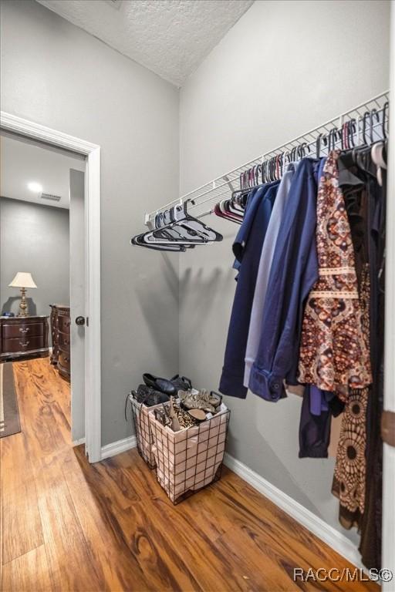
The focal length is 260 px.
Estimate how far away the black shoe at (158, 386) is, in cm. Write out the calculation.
Edge pixels: (142, 376), (177, 392)
True size parallel to the image plane ≈ 26.4 cm
Size in the image = √((177 − 142)² + (392 − 376)²) = 38 px
Depth = focal length × true size / size in the image = 260 × 26.4 / 38 = 180.6 cm
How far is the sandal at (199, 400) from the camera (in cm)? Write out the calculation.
Edge pixels: (180, 403), (215, 407)
True size parallel to the image plane ≈ 21.8 cm
Size in the image = √((215 − 180)² + (407 − 403)²) = 35 px
Depth = focal length × true size / size in the image = 260 × 21.8 / 35 = 161.9 cm
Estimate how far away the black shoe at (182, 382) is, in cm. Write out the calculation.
Edge pixels: (171, 381), (191, 381)
True size parallel to the image plane ≈ 14.4 cm
Size in the image = 191 − 171 = 20 px
Depth = focal length × true size / size in the image = 260 × 14.4 / 20 = 187.2 cm
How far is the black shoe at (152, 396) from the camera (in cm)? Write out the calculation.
Edge pixels: (138, 386), (168, 401)
True size parallel to the image plane ≈ 22.3 cm
Size in the image = √((168 − 138)² + (401 − 386)²) = 34 px
Depth = focal length × true size / size in the image = 260 × 22.3 / 34 = 170.5 cm
